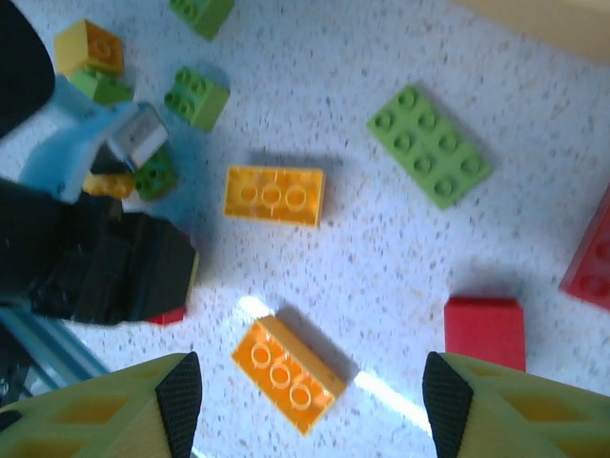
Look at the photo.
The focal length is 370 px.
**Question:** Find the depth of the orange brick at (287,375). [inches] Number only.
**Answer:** 8.3

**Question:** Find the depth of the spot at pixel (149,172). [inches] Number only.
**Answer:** 10.6

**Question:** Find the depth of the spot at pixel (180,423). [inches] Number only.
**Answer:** 3.2

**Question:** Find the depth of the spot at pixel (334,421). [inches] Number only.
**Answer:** 8.7

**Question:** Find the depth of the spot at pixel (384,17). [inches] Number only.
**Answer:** 8.4

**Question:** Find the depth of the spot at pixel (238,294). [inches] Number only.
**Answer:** 9.9

